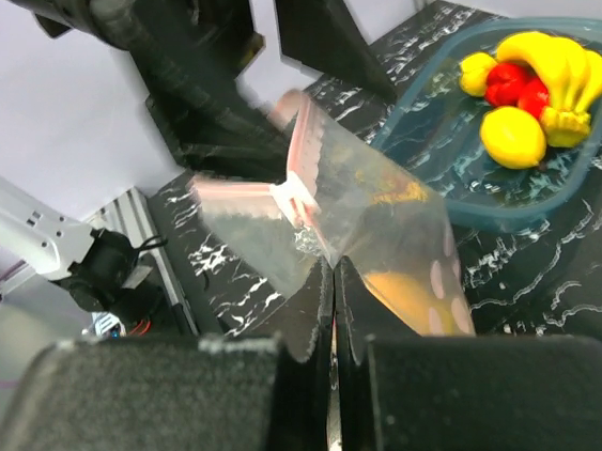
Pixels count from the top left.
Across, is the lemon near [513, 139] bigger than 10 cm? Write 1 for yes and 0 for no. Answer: 0
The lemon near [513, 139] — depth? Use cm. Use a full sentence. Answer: The distance between the lens and the lemon near [513, 139] is 50 cm.
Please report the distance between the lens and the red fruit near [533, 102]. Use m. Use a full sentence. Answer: From where the picture was taken, the red fruit near [533, 102] is about 0.52 m away.
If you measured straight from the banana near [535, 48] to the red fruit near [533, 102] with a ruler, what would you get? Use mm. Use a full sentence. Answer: distance from the banana near [535, 48] to the red fruit near [533, 102] is roughly 65 mm
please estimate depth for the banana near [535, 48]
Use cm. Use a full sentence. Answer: In this image, the depth of the banana near [535, 48] is roughly 51 cm.
